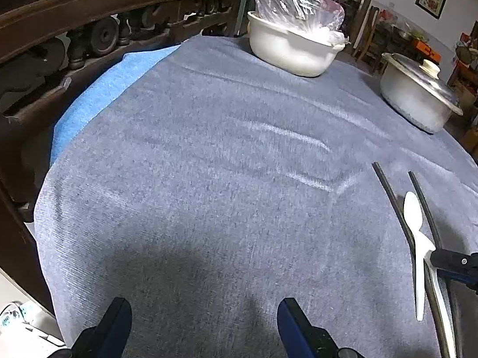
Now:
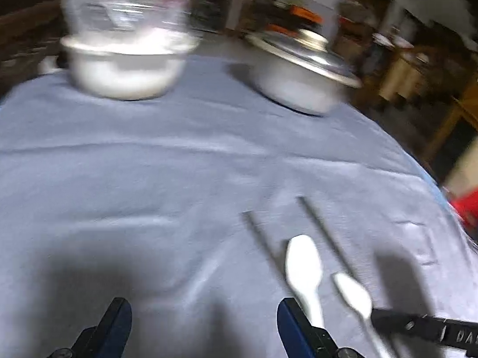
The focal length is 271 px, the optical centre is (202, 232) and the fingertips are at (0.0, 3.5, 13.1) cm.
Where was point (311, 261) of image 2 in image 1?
[417, 211]
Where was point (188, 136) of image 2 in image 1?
[336, 107]
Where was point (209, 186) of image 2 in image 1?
[350, 140]
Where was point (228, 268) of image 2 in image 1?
[362, 186]
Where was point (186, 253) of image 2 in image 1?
[337, 167]
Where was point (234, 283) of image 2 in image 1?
[365, 196]
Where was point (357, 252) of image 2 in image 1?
[443, 223]
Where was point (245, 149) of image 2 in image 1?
[374, 130]
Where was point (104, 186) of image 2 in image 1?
[280, 114]
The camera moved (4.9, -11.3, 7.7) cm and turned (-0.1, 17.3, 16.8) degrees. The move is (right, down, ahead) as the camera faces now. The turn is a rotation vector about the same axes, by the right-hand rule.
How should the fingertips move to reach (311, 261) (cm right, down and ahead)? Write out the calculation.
Same point in image 1: (417, 211)
Lens distortion: too large to triangulate
Depth ≈ 21.5 cm
Right of the camera ≈ 9.2 cm
Down from the camera ≈ 2.4 cm
Offset = (right, down, depth) − fingertips = (9.2, 2.4, 21.5) − (0.0, 3.5, 13.1) = (9.2, -1.1, 8.4) cm
If I closed now, would that point be between the fingertips? no
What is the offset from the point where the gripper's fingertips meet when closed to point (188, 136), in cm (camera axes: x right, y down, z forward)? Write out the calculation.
Same point in image 1: (336, 107)
Lens distortion: too large to triangulate
Depth ≈ 30.7 cm
Right of the camera ≈ -1.6 cm
Down from the camera ≈ -11.4 cm
Offset = (right, down, depth) − fingertips = (-1.6, -11.4, 30.7) − (0.0, 3.5, 13.1) = (-1.6, -14.9, 17.6) cm
If I closed now, would that point be between the fingertips? no
